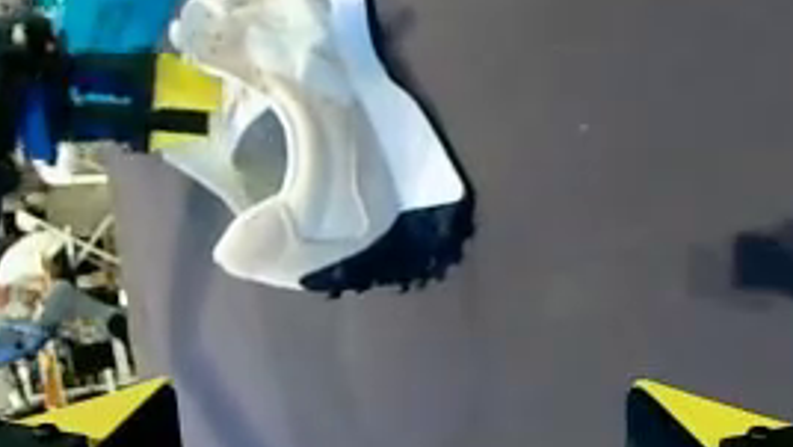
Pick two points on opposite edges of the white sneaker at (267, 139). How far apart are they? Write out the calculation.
True size ≈ 13.0 cm
Edge pixels: (193, 177), (388, 77)
Size in pixels = sqrt((388 - 193)^2 + (177 - 77)^2) = 219 px
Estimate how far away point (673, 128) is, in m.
0.23
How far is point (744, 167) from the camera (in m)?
0.21
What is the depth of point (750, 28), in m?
0.20
